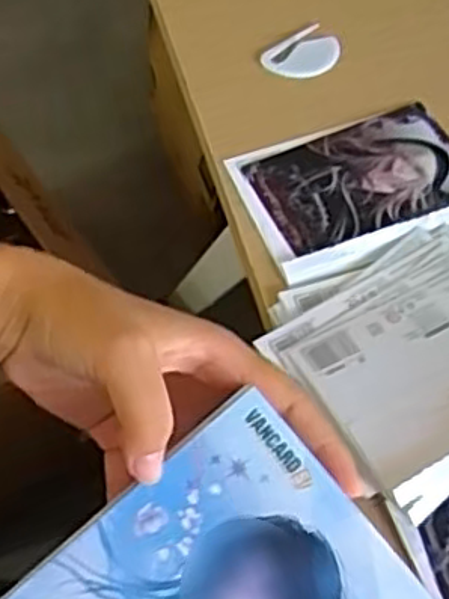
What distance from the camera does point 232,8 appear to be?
2.464 feet

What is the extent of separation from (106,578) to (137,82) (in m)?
1.699

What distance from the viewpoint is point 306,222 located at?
0.652m

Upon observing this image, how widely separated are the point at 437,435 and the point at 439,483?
3.0cm

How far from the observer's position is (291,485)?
311mm

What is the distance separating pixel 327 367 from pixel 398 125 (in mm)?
240

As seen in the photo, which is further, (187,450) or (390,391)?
(390,391)

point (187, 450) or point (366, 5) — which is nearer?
point (187, 450)

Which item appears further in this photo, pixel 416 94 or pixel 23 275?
pixel 416 94

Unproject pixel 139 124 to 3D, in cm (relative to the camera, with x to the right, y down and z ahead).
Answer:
(-16.5, -33.8, 162.8)

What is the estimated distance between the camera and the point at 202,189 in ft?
4.576

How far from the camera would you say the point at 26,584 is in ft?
0.986

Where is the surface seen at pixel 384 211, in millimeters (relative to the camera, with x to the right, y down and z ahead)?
(124, -68, 660)

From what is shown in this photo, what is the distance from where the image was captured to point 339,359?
0.582 m

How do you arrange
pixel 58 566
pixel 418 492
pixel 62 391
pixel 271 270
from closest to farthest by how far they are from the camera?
1. pixel 58 566
2. pixel 62 391
3. pixel 418 492
4. pixel 271 270

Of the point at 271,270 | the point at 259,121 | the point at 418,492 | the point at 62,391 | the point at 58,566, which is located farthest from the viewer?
the point at 259,121

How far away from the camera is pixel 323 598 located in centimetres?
30.3

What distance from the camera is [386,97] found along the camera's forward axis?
2.371 ft

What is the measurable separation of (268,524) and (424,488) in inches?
9.63

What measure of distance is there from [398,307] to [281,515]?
0.324 meters

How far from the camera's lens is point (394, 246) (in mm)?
642

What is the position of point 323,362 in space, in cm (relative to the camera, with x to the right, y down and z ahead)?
(6.6, 4.2, 58.2)

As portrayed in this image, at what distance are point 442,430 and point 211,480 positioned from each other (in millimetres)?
275
